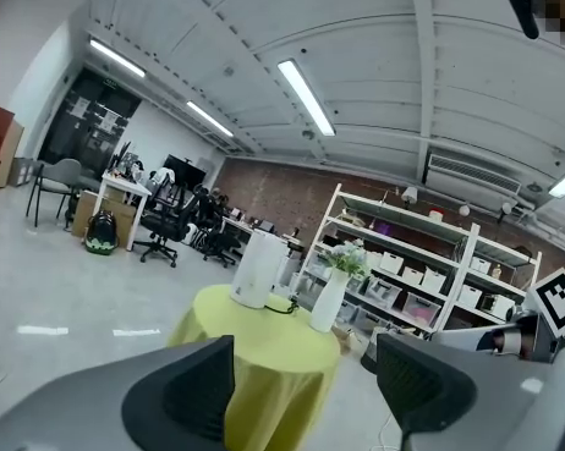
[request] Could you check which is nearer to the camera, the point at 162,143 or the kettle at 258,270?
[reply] the kettle at 258,270
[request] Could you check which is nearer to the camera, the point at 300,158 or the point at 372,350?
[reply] the point at 372,350
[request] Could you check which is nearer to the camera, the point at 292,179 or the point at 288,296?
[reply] the point at 288,296
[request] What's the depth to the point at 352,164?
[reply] 351 centimeters
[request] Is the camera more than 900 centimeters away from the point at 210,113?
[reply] no
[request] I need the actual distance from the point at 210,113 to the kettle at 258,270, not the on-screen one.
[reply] 435 centimeters
